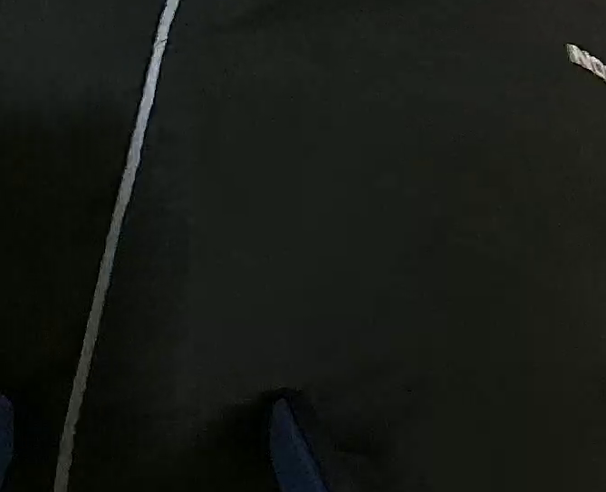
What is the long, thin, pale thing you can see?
It is a whitish stripe running along a very dark surface.
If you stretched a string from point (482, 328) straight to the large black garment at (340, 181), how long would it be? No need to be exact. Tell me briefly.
0.06 m
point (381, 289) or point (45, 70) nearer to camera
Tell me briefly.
Point (45, 70) is the nearer one.
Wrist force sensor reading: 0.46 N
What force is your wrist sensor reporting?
0.46 N
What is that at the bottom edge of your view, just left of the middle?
It looks like the blue tip of one of my gripper's fingers.
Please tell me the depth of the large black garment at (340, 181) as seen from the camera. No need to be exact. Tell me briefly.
0.14 m, roughly.
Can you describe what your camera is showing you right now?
I see a very dark, nearly black surface that looks like fabric and fills the view, with a long pale stripe running down the left side. Part of some pale lettering shows at the upper right, and the blue tips of what look like my gripper fingers are at the bottom and the lower left edge.
